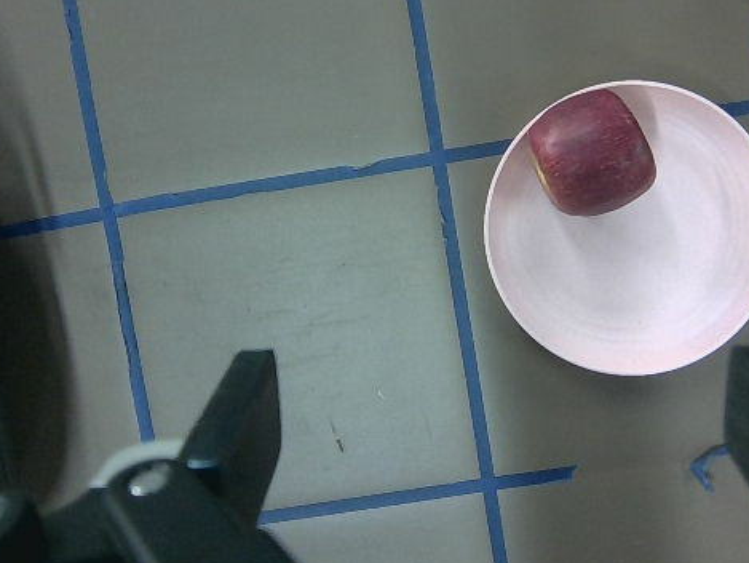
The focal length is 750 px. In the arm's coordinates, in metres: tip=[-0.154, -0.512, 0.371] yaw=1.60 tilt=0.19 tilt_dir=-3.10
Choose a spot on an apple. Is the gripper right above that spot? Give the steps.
Apple: pixel (588, 144)
Spot straight below the gripper: (478, 230)
Error right in the picture: about 0.065 m
Error up in the picture: about 0.057 m
Picture right, in the arm's axes = (cos(yaw), sin(yaw)) = (cos(1.60), sin(1.60)) = (-0.029, 1.000)
Picture up, in the arm's axes = (-sin(yaw), cos(yaw)) = (-1.000, -0.029)
Move = error right * picture right + error up * picture up = 0.065 * (-0.029, 1.000) + 0.057 * (-1.000, -0.029) = (-0.059, 0.063) m
Target = tip + move = (-0.154, -0.512) + (-0.059, 0.063) = (-0.213, -0.449) m
Length of the move = sqrt((-0.059)^2 + 0.063^2) = 0.086 m
Lined up (within 0.02 m)? 0.086 >= 0.02, so no
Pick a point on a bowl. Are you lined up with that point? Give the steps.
Bowl: pixel (638, 288)
Spot straight below the gripper: (478, 230)
Error right in the picture: about 0.111 m
Error up in the picture: about -0.041 m
Picture right, in the arm's axes = (cos(yaw), sin(yaw)) = (cos(1.60), sin(1.60)) = (-0.029, 1.000)
Picture up, in the arm's axes = (-sin(yaw), cos(yaw)) = (-1.000, -0.029)
Move = error right * picture right + error up * picture up = 0.111 * (-0.029, 1.000) + (-0.041) * (-1.000, -0.029) = (0.038, 0.112) m
Target = tip + move = (-0.154, -0.512) + (0.038, 0.112) = (-0.116, -0.400) m
Length of the move = sqrt(0.038^2 + 0.112^2) = 0.118 m
Lined up (within 0.02 m)? 0.118 >= 0.02, so no
